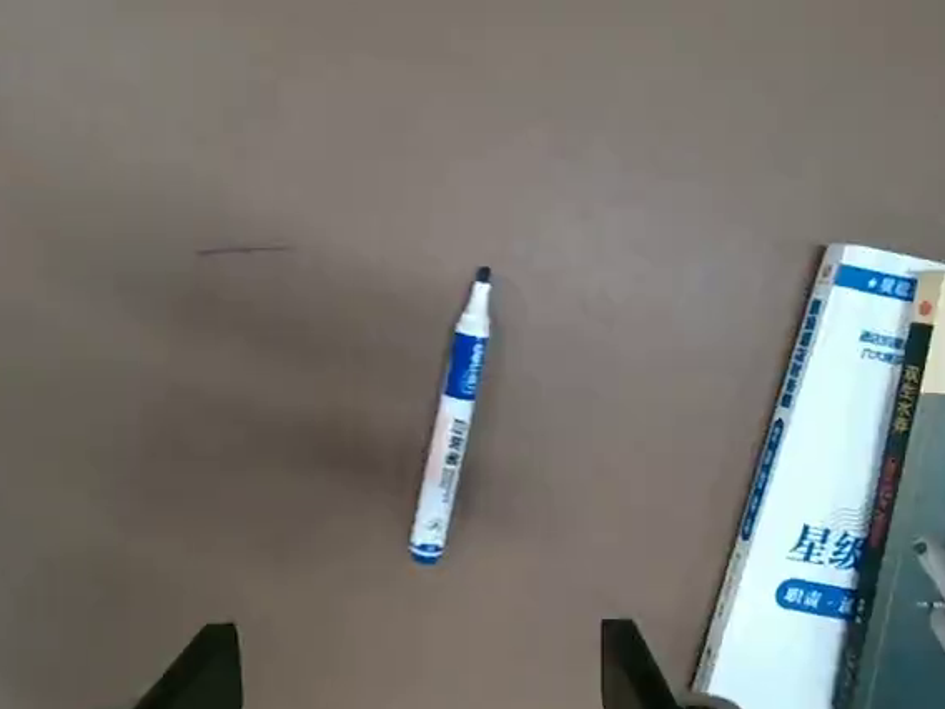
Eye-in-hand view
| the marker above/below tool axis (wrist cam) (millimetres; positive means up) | 33 |
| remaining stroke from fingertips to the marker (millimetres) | 133 |
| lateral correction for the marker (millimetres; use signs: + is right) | 5 |
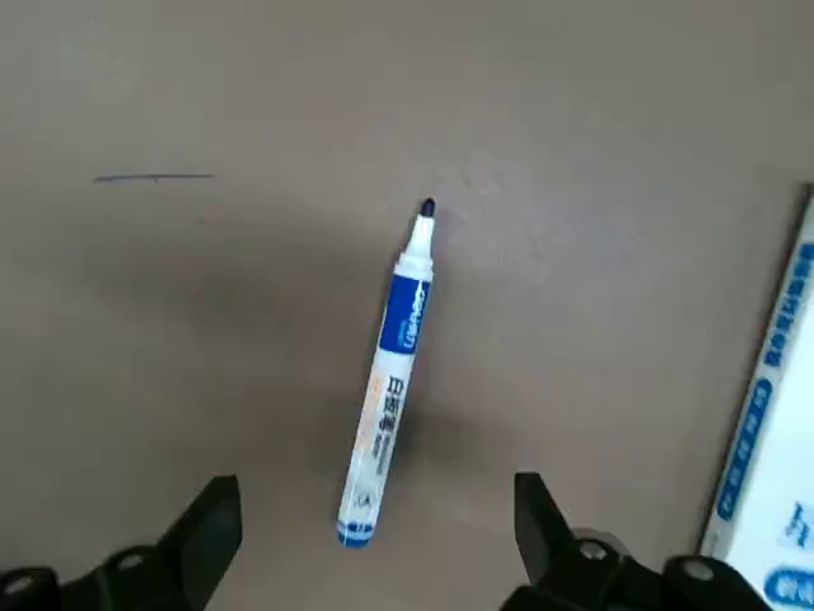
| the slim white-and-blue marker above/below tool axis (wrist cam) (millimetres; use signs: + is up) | 23 |
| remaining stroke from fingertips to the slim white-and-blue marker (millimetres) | 32 |
